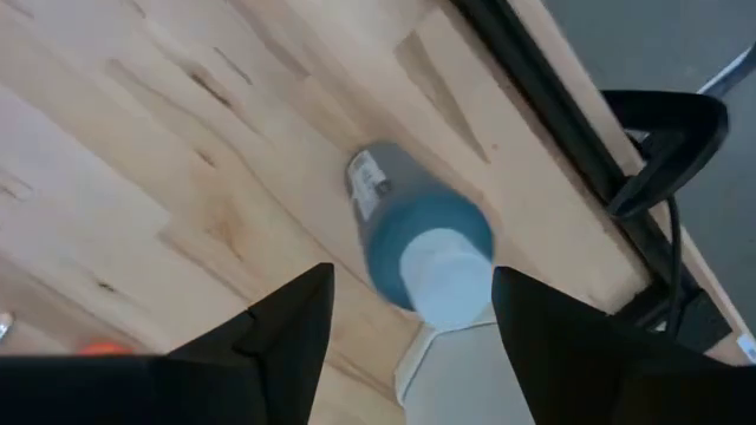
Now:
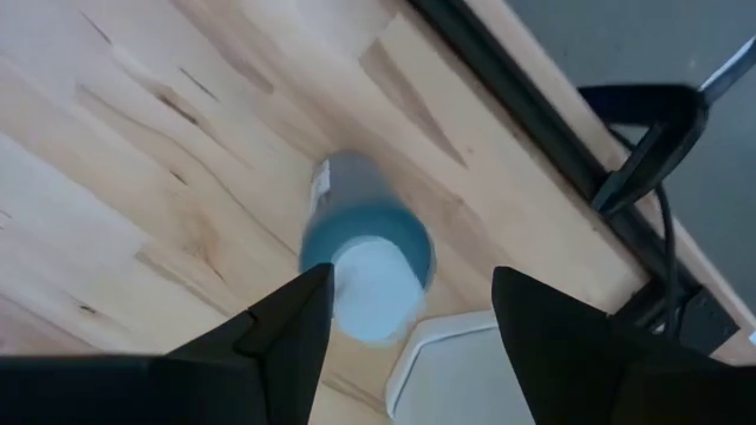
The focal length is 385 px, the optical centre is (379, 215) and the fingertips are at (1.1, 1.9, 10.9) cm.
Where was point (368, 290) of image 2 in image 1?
[441, 279]
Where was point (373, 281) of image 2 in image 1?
[446, 271]
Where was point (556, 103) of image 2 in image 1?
[583, 106]
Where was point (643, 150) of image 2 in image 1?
[660, 159]
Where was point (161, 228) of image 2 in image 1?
[184, 208]
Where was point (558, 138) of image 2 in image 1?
[581, 140]
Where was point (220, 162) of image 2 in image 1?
[249, 146]
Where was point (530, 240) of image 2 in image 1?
[544, 238]
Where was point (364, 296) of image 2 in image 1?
[438, 285]
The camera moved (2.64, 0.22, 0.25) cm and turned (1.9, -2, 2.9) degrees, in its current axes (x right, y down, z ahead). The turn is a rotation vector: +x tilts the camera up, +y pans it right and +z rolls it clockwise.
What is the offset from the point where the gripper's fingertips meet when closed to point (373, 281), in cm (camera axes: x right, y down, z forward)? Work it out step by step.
Same point in image 1: (446, 271)
Lens distortion: small
Without the rotation = (446, 271) rotated by (-1.9, 2, -2.9) degrees = (463, 281)
Parallax in x = 463 - 373 = 90 px
Pixels from centre = 463 - 379 = 84 px
Depth = (focal length * move right - pixels from centre * move ahead) / parallax = (385 * 2.64 - 84 * 0.25) / 90 = (1016.4 - 21) / 90 = 995.4 / 90 = 11.1 cm
Right of the camera = (x - centre x) * depth / focal length = (373 - 379) * 11.1 / 385 = -0.2 cm
Down from the camera = (y - centre y) * depth / focal length = (281 - 215) * 11.1 / 385 = 1.9 cm
Offset = (right, down, depth) - fingertips = (-0.2, 1.9, 11.1) - (1.1, 1.9, 10.9) = (-1.3, 0.0, 0.2) cm
Between the fingers? yes
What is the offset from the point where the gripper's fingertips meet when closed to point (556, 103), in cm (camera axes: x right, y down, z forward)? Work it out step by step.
Same point in image 1: (583, 106)
Lens distortion: small
Without the rotation = (583, 106) rotated by (-1.9, 2, -2.9) degrees = (593, 107)
Parallax in x = 593 - 556 = 37 px
Pixels from centre = 593 - 379 = 214 px
Depth = (focal length * move right - pixels from centre * move ahead) / parallax = (385 * 2.64 - 214 * 0.25) / 37 = (1016.4 - 53.5) / 37 = 962.9 / 37 = 26.0 cm
Right of the camera = (x - centre x) * depth / focal length = (556 - 379) * 26.0 / 385 = 12.0 cm
Down from the camera = (y - centre y) * depth / focal length = (103 - 215) * 26.0 / 385 = -7.6 cm
Offset = (right, down, depth) - fingertips = (12.0, -7.6, 26.0) - (1.1, 1.9, 10.9) = (10.9, -9.5, 15.1) cm
Between the fingers? no
